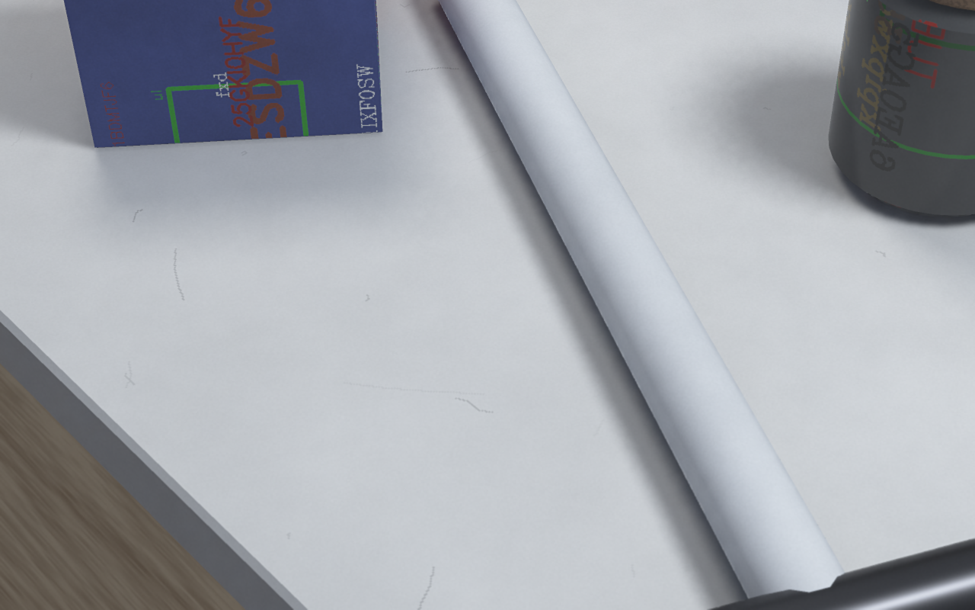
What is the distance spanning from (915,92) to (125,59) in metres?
0.255

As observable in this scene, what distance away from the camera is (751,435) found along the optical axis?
1.567 feet

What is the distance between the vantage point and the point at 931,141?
552 millimetres

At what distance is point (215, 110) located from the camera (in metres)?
0.603

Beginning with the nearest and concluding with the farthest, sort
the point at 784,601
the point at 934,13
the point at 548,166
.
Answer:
1. the point at 784,601
2. the point at 934,13
3. the point at 548,166

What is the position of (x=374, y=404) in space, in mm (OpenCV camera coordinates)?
(-33, 29, 521)

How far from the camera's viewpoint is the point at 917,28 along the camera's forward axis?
20.83 inches

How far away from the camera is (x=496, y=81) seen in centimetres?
60.3

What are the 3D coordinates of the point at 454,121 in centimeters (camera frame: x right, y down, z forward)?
(-1.2, -6.4, 61.9)

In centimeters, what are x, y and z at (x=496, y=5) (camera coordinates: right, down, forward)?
(0.3, -10.6, 62.6)

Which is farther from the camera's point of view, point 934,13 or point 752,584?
point 934,13

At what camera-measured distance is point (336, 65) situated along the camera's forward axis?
59.3 centimetres

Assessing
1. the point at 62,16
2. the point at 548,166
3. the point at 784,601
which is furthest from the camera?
the point at 62,16

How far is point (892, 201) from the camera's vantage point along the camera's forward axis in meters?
0.574

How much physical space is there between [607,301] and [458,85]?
14.1 cm

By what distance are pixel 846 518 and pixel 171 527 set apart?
0.194m

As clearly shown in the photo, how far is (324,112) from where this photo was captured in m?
0.607

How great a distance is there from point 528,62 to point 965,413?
19.0 centimetres

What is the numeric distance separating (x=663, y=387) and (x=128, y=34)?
21.7cm

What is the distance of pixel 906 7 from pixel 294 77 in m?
0.202

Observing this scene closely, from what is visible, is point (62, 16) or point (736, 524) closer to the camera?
point (736, 524)

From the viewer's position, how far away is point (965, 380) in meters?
0.526
